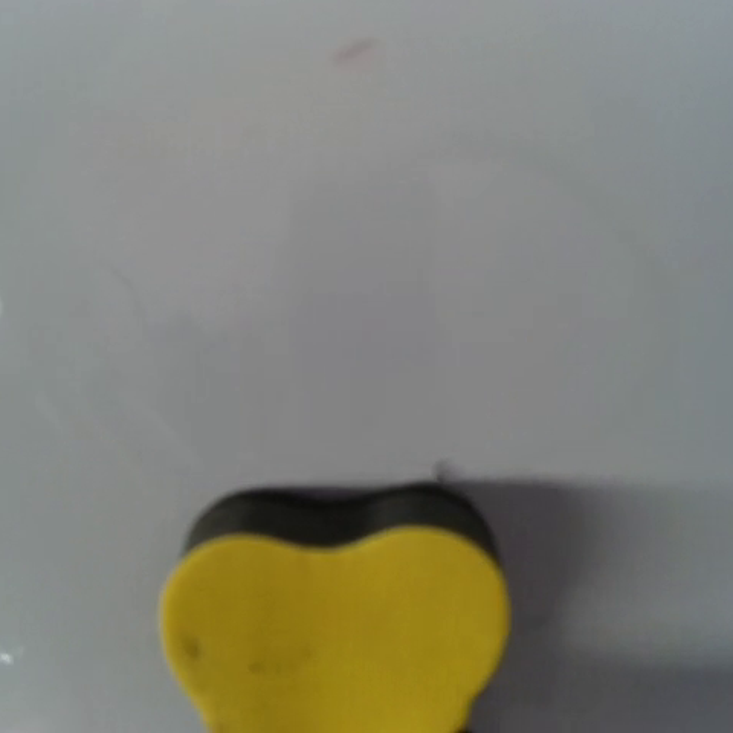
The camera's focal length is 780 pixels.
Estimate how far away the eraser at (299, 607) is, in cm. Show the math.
True span ≈ 3.7 cm
Endpoints: (161, 607), (509, 607)
Span in the image = 509 - 161 = 348 px
Depth = focal length × true span / span in the image = 780 × 3.7 / 348 = 8.3 cm
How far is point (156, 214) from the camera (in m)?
0.10
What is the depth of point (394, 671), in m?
0.08
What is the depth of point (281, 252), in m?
0.10
